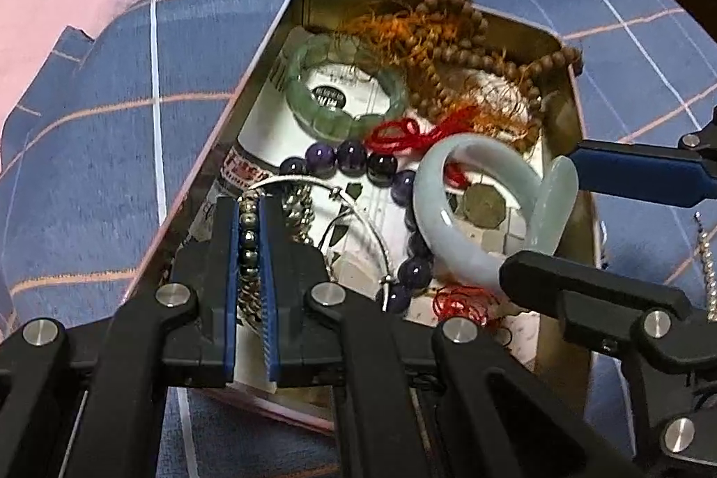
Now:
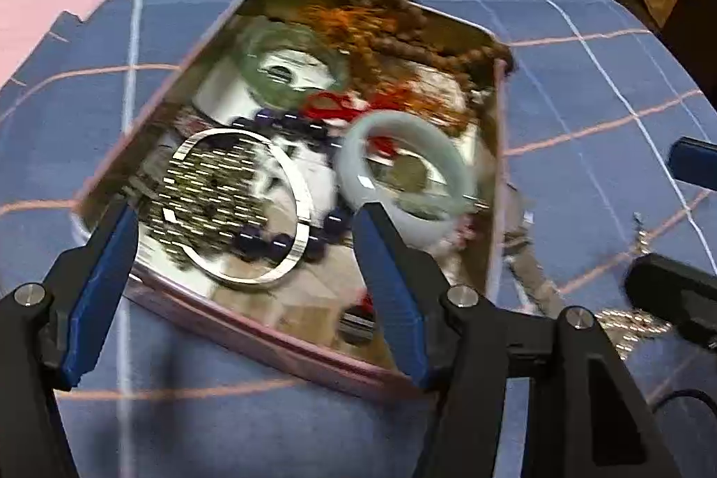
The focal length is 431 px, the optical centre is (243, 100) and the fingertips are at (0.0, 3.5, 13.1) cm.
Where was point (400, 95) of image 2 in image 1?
[466, 111]
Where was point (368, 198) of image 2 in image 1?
[450, 241]
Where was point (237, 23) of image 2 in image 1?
[277, 40]
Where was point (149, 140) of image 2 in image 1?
[193, 200]
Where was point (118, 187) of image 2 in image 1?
[169, 259]
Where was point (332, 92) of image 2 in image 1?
[396, 118]
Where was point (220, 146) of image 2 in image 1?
[280, 196]
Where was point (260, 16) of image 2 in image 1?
[298, 27]
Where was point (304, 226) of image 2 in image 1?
[386, 284]
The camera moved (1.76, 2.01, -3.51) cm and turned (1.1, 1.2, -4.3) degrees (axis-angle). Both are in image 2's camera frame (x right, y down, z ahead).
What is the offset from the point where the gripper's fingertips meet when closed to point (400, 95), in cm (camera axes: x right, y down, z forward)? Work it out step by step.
Match in image 1: (466, 111)
Lens distortion: too large to triangulate
Depth ≈ 22.9 cm
Right of the camera ≈ 8.7 cm
Down from the camera ≈ -0.3 cm
Offset = (right, down, depth) - fingertips = (8.7, -0.3, 22.9) - (0.0, 3.5, 13.1) = (8.7, -3.8, 9.8) cm
Between the fingers? no
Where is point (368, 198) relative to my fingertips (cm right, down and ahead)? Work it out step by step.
Match in image 1: (450, 241)
Lens distortion: too large to triangulate
Depth ≈ 16.9 cm
Right of the camera ≈ 5.2 cm
Down from the camera ≈ 4.0 cm
Offset = (right, down, depth) - fingertips = (5.2, 4.0, 16.9) - (0.0, 3.5, 13.1) = (5.2, 0.5, 3.8) cm
Between the fingers? no
